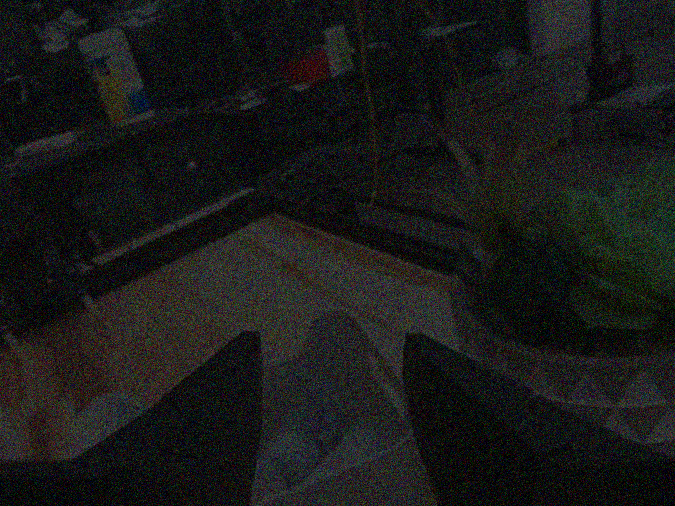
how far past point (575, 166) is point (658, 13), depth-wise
53.0 cm
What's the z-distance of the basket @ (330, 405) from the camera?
35.3 cm
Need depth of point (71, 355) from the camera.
57.3 cm
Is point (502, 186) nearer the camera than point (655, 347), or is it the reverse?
point (655, 347)
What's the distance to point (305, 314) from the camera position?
52.6 cm
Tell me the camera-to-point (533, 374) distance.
20.9 cm
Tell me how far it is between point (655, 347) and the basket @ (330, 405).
21.2 cm
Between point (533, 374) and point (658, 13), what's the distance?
420.9 cm
